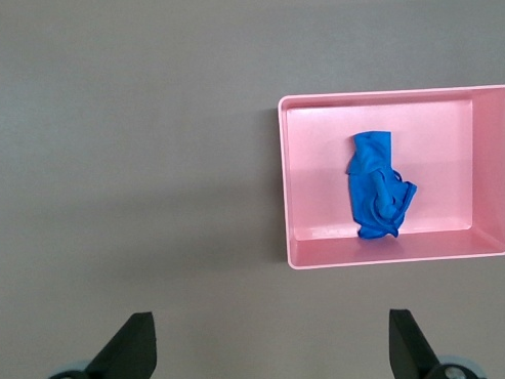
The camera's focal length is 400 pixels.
Horizontally speaking, is the cloth located at [381, 197] right of the tool tip?
A) No
B) Yes
Answer: B
If I'm looking through this camera, how far away is the cloth located at [381, 197]?
A) 1283 millimeters
B) 572 millimeters
C) 857 millimeters
D) 382 millimeters
Answer: B
